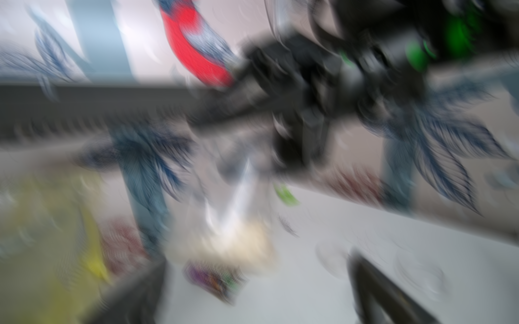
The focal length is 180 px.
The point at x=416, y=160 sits 570 millimeters from the camera.
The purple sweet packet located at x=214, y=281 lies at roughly 387 millimeters from the camera.
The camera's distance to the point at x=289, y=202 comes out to 692 millimeters.
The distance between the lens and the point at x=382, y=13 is 142 millimeters.
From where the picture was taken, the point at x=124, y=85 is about 404 millimeters away.
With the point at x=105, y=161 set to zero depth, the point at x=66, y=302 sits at -289 millimeters.
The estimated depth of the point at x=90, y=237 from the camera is 210 millimeters.
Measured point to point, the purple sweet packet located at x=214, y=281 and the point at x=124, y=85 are 445 millimeters apart.
